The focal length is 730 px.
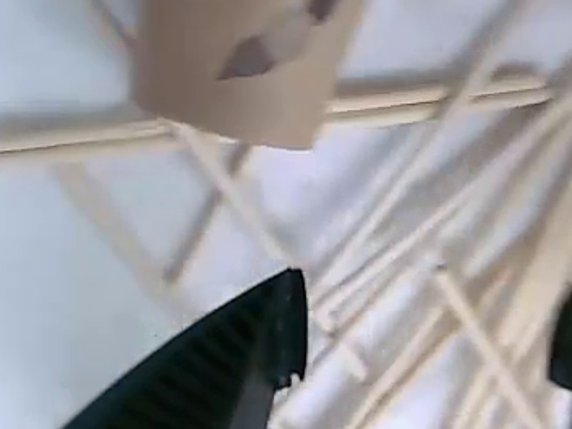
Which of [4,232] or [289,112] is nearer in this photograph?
[289,112]

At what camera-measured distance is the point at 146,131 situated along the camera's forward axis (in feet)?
0.775

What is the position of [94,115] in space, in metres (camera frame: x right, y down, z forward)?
(-0.060, -0.031, 0.238)

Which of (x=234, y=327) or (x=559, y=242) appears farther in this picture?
(x=559, y=242)

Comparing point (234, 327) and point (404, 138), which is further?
point (404, 138)

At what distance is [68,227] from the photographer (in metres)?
0.247

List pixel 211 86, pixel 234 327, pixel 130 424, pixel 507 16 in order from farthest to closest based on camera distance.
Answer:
pixel 507 16 > pixel 211 86 > pixel 234 327 > pixel 130 424

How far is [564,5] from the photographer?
232 millimetres

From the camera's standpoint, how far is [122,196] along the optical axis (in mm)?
243

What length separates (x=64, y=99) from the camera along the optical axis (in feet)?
0.776

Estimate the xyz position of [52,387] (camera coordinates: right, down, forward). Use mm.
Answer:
(-79, 59, 261)

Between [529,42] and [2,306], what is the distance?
19.5cm

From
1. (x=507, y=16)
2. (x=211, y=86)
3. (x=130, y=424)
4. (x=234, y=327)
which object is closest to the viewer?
(x=130, y=424)

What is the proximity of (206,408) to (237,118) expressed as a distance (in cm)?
9.4

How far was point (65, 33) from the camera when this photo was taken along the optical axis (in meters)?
0.232

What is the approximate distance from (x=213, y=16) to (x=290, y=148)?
0.036m

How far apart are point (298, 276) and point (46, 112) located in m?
0.134

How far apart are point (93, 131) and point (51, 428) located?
10.6 cm

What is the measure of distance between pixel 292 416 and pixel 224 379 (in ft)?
0.538

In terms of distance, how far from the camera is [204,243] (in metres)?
0.247

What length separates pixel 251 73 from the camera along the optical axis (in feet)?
0.584

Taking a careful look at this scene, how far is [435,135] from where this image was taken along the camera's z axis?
0.240 meters

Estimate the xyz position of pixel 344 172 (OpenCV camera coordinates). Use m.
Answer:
(0.019, -0.014, 0.243)
